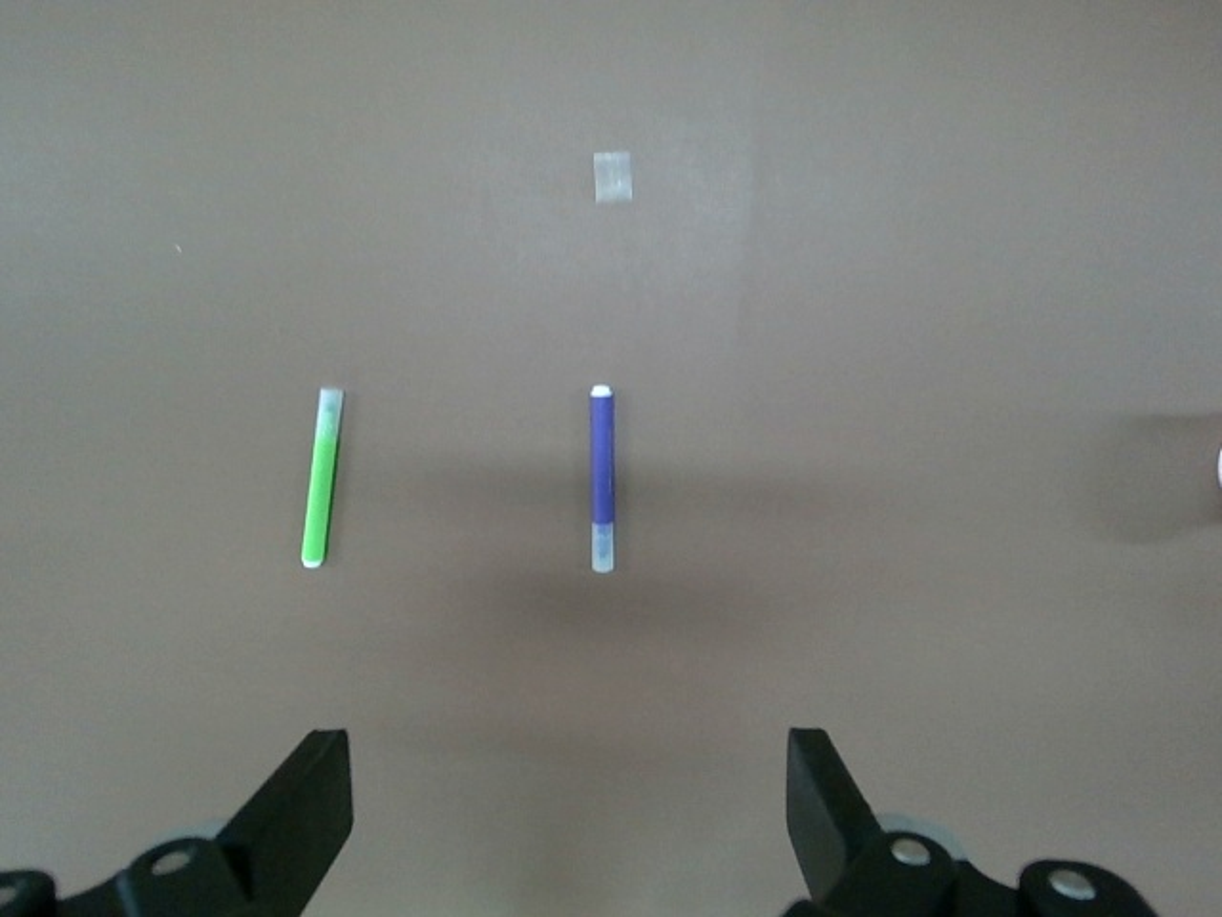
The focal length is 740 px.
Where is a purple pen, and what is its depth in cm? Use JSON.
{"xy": [600, 396], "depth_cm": 50.9}
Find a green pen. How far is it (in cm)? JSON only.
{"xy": [333, 396], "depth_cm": 52.2}
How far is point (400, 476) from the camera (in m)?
0.53
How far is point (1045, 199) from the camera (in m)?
0.48
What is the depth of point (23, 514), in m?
0.55
